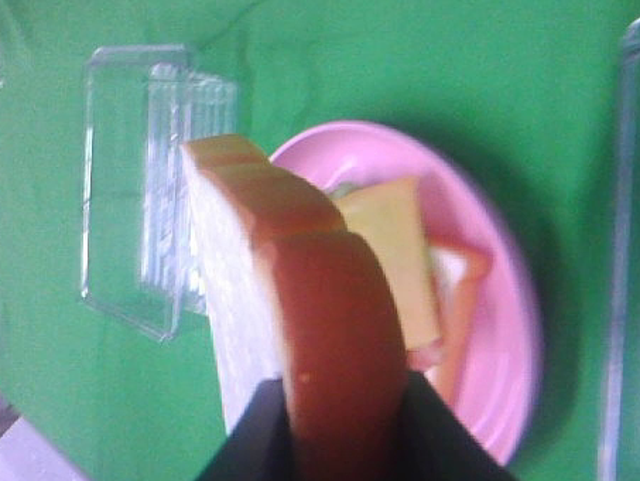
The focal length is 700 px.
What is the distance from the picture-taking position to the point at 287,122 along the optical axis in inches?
17.74

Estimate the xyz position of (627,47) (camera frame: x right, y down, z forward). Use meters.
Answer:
(0.129, -0.081, 0.297)

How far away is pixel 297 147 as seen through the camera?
0.405 metres

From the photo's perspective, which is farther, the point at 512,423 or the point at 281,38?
the point at 281,38

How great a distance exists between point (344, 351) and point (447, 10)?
0.305m

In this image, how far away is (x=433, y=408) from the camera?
0.102 meters

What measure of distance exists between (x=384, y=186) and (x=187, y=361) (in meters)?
0.253

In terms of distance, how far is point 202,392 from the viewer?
20.74 inches

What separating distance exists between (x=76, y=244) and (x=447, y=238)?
0.430m

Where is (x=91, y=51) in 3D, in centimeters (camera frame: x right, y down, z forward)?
(-20.1, -16.6, 62.7)

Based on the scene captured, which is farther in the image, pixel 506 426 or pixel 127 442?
pixel 127 442

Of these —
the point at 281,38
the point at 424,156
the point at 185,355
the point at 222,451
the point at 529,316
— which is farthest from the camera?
the point at 185,355

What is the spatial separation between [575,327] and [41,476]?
1.310 m

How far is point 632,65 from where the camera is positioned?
29.6 cm

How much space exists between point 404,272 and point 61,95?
46.0 cm

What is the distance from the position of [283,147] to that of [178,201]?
0.155m

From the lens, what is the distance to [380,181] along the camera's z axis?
0.382 meters

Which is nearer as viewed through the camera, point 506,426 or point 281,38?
point 506,426

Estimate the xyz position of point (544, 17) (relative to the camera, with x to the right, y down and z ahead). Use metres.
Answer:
(0.103, -0.102, 0.325)

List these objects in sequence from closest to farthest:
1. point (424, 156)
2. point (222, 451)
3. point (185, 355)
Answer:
point (222, 451), point (424, 156), point (185, 355)

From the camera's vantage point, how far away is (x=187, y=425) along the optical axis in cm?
54.3

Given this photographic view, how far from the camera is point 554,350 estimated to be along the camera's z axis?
0.322 meters

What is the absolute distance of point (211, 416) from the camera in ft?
1.703
